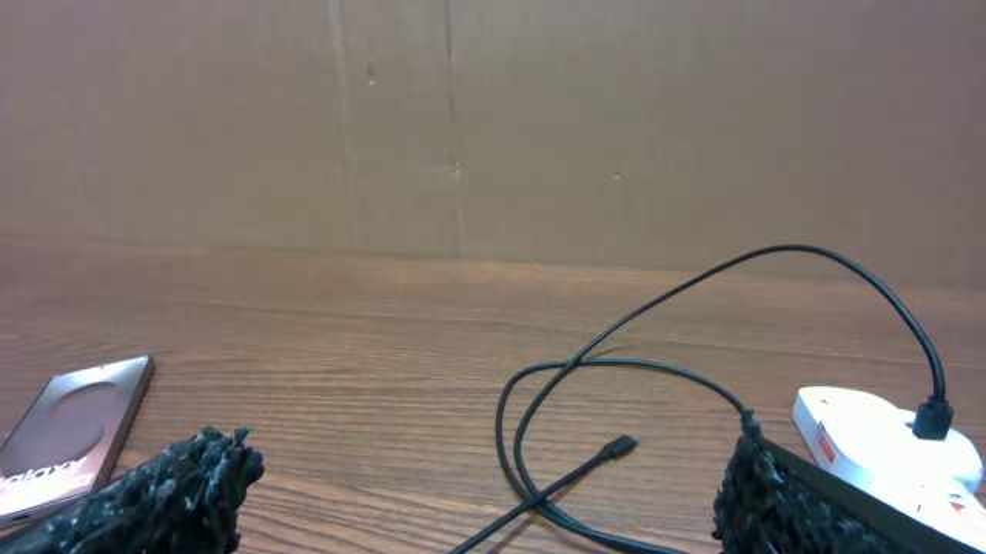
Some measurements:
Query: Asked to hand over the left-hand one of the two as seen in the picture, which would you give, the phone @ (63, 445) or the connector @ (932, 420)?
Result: the phone
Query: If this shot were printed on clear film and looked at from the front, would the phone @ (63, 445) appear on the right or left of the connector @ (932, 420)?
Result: left
